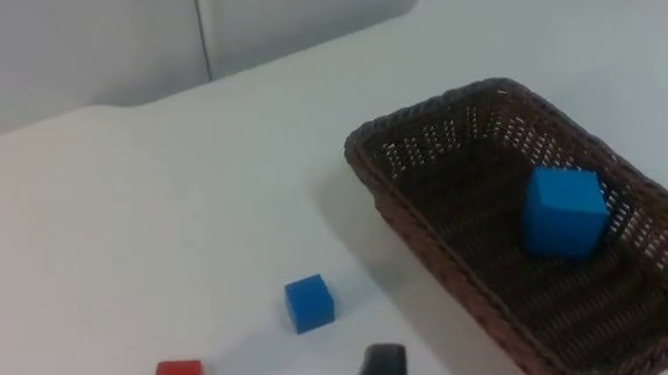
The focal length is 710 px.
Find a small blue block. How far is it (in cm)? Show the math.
Location: (308, 298)
Edges: (301, 280), (318, 326)
Apparent span = sqrt((318 - 301)^2 + (326 - 280)^2) = 49 px
True span: about 3.7 cm
Distance = focal length * true span / apparent span = 710 * 3.7 / 49 = 53.6 cm
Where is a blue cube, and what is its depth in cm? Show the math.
Location: (565, 214)
Edges: (522, 209), (608, 217)
Apparent span = sqrt((608 - 522)^2 + (217 - 209)^2) = 86 px
True span: about 6.6 cm
Distance = focal length * true span / apparent span = 710 * 6.6 / 86 = 54.5 cm
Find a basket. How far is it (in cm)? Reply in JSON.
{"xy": [590, 327], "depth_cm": 52.5}
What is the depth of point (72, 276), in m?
0.564
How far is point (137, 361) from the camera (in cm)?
51.1
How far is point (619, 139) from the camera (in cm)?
69.8
